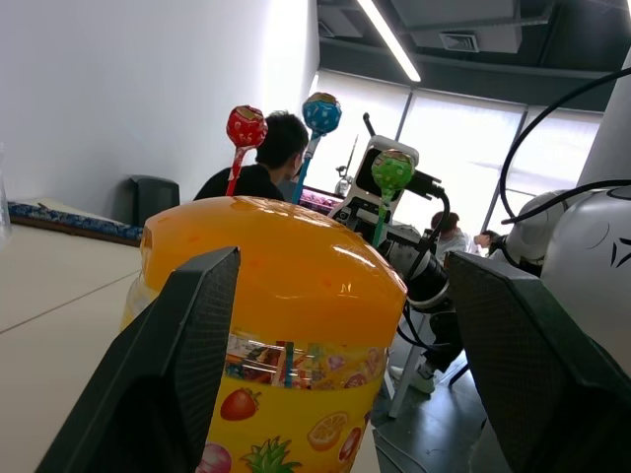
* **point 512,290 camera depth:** 2.9 inches
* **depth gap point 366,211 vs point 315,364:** 7.4 inches
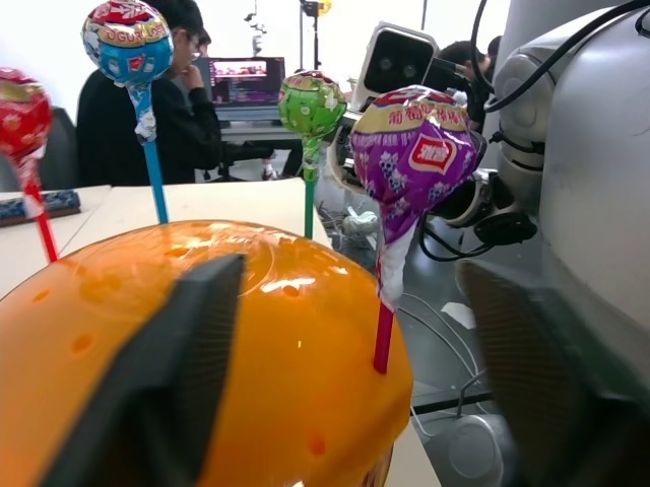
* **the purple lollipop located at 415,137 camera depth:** 4.1 inches
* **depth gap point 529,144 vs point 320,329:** 8.8 inches
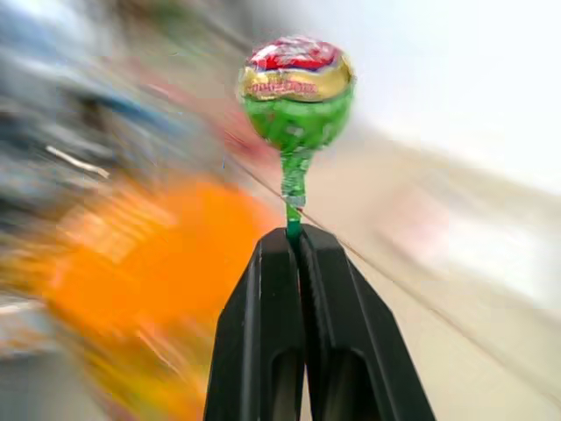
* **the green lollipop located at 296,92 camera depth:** 3.7 inches
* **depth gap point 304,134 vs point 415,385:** 1.6 inches
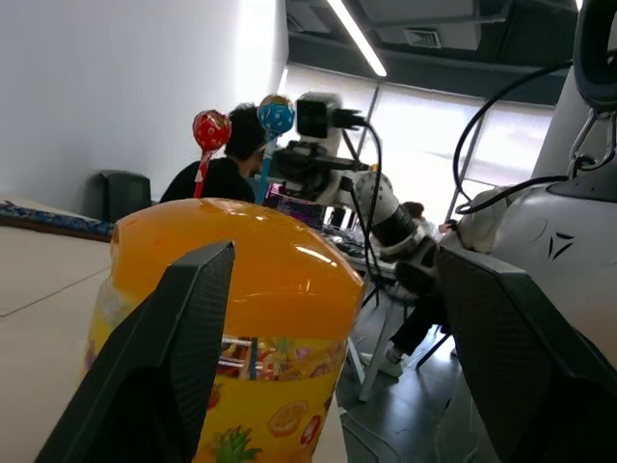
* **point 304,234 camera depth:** 7.2 inches
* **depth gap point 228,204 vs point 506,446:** 4.8 inches
